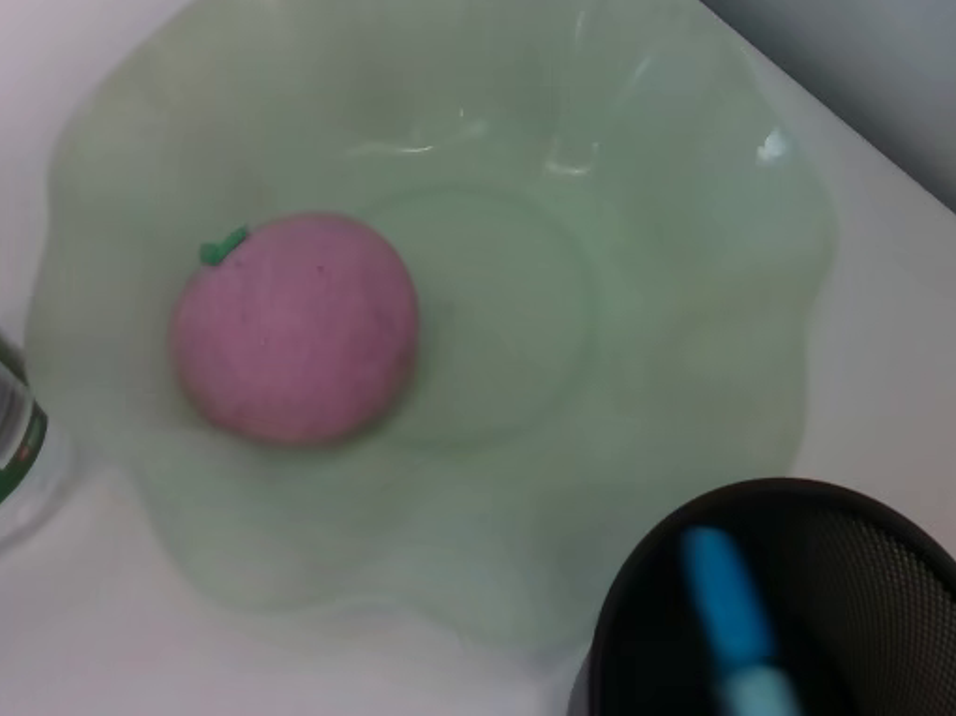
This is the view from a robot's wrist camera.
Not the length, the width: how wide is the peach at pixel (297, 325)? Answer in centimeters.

~6.5cm.

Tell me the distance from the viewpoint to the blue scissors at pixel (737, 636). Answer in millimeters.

~231mm.

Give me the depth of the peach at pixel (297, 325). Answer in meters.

~0.292m.

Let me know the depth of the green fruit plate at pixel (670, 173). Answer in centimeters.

~36.2cm.

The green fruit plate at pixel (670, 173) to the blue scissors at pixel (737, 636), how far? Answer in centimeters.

~16.8cm.

